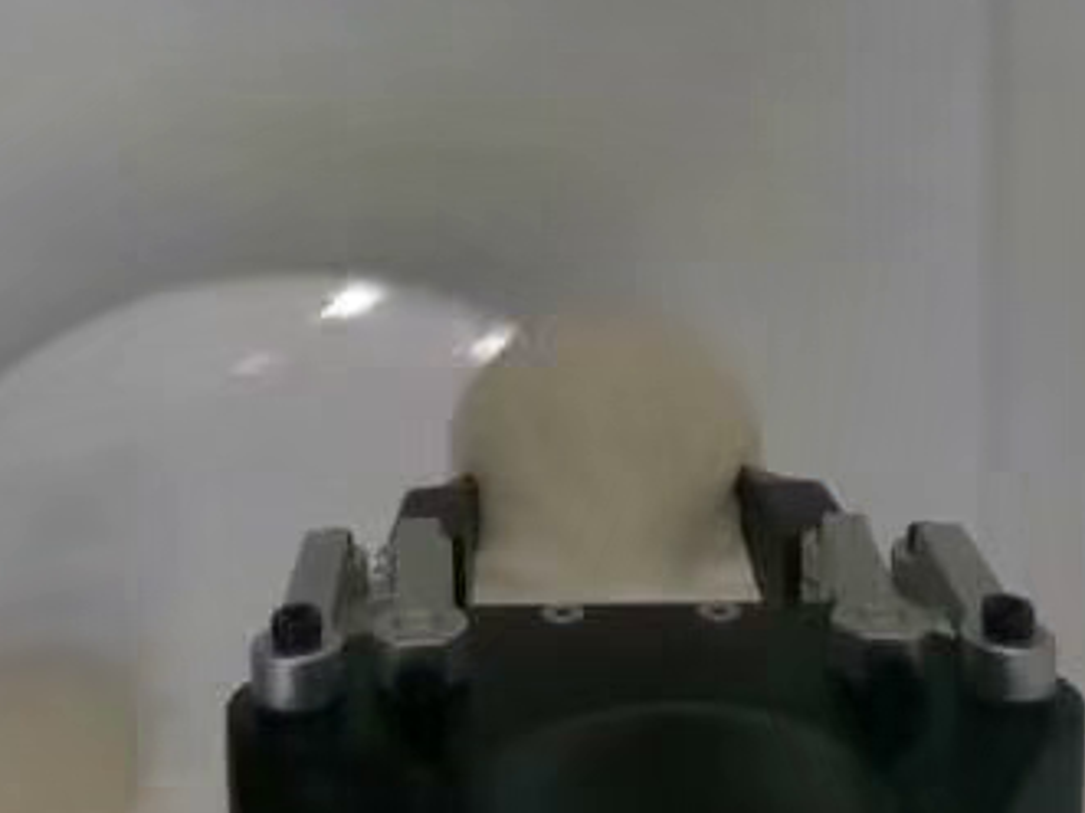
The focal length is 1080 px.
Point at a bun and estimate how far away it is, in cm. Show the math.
Location: (604, 437)
Edge pixels: (453, 460), (758, 460)
Size in the image = 758 - 453 = 305 px
True size: about 6.7 cm
Depth = focal length * true size / size in the image = 1080 * 6.7 / 305 = 23.7 cm
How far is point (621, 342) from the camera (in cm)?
23.9
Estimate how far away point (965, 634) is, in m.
0.155
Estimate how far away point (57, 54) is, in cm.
38.5
